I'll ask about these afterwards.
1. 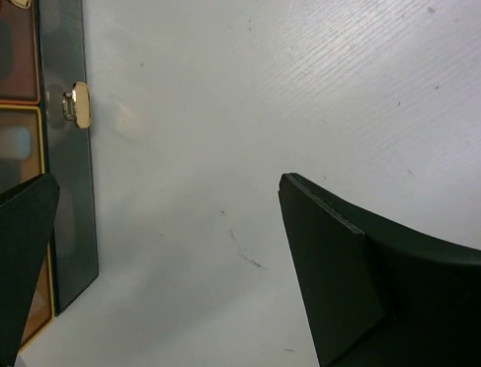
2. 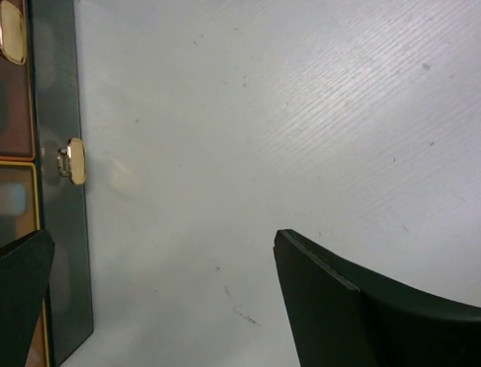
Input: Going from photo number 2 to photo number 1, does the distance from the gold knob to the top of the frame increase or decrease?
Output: decrease
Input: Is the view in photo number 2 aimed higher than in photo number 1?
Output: yes
